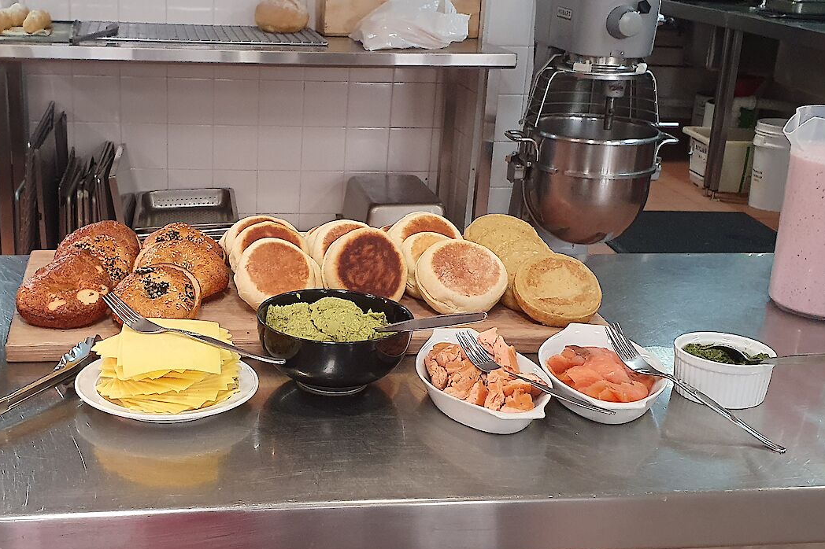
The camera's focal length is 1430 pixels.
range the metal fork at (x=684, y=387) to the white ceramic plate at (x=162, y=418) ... 0.51 m
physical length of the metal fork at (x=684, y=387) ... 0.22 m
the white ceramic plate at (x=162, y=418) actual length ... 0.17 m
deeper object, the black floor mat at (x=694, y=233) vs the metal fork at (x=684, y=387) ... the black floor mat
